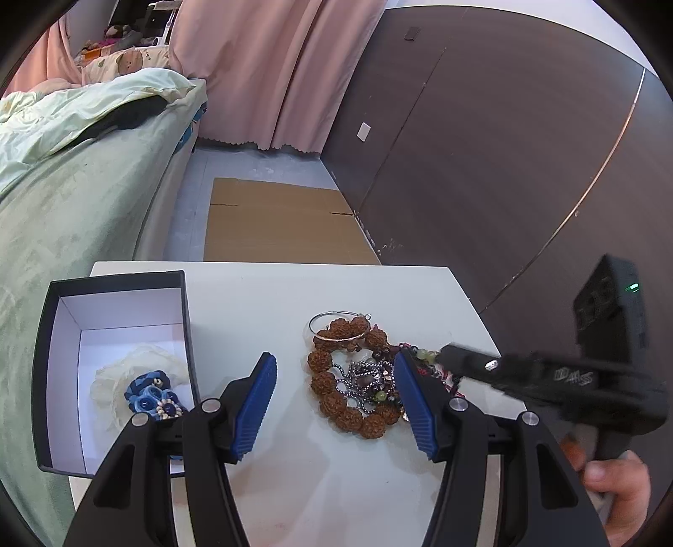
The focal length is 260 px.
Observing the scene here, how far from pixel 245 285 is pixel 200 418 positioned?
166mm

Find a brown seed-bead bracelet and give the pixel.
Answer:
(336,394)

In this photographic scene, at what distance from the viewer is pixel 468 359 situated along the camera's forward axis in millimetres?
151

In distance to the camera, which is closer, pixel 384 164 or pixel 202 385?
pixel 202 385

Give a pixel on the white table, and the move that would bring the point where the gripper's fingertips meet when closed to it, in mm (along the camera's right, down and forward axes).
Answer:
(260, 302), offset (-66, -22, 89)

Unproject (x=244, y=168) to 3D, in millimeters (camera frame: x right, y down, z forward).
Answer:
(-504, -653, 1247)

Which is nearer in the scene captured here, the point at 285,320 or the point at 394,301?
the point at 285,320

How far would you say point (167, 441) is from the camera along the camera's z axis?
60mm

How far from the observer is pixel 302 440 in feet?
0.514

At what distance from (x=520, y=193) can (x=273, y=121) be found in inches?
51.87

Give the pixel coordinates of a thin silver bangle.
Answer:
(339, 324)

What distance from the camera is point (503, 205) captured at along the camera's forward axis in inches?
22.75

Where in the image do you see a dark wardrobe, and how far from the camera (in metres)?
(504,147), 0.540 metres

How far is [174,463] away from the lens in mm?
107

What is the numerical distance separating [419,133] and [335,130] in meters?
0.779

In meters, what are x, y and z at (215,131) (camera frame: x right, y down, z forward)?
(-0.708, -0.920, 1.194)

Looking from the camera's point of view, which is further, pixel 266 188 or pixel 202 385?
pixel 266 188

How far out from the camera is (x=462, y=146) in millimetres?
674

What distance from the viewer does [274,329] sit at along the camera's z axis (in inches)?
8.17

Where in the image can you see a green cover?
(62, 201)

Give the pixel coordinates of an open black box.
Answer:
(114, 366)

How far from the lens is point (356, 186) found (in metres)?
1.245

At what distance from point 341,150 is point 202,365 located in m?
1.483
